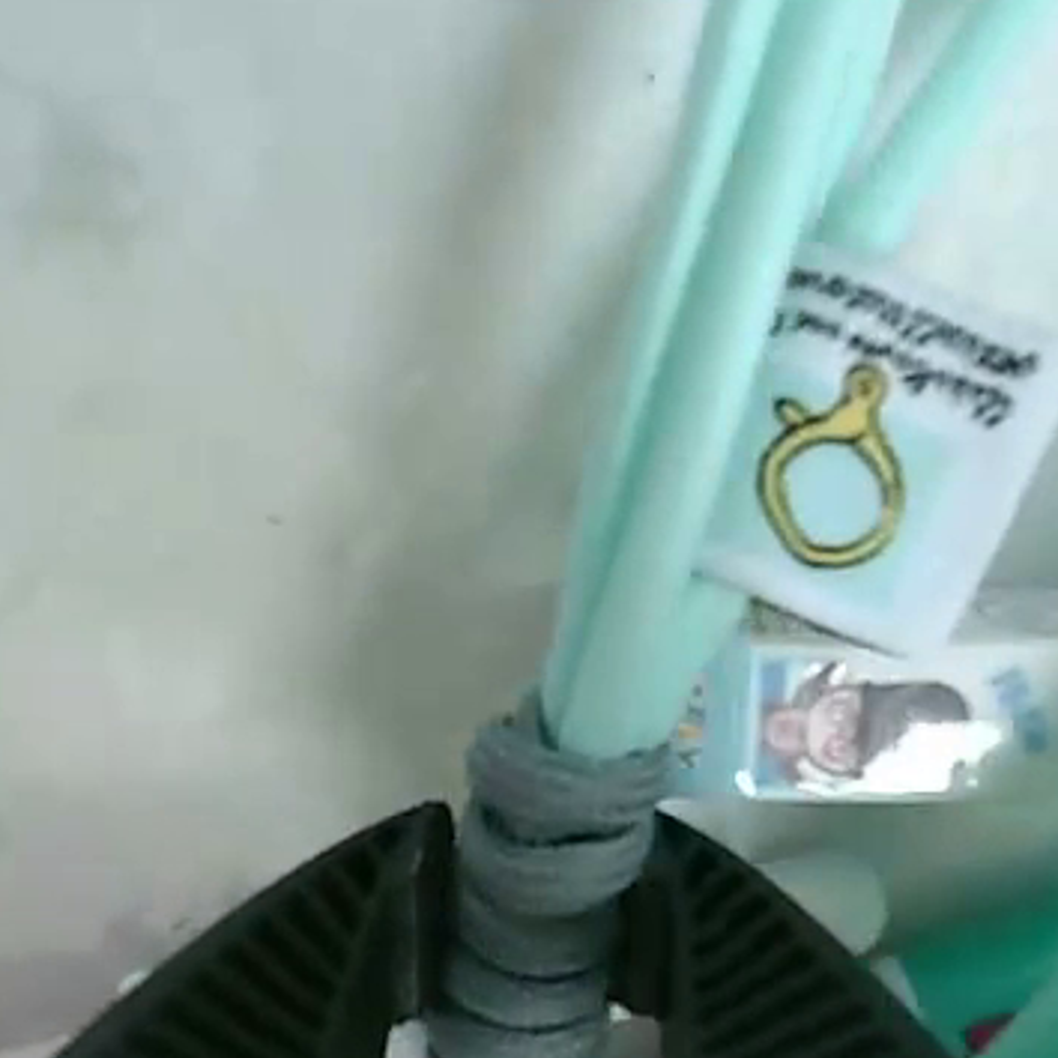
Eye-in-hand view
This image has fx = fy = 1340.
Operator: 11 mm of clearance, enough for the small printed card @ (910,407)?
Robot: No
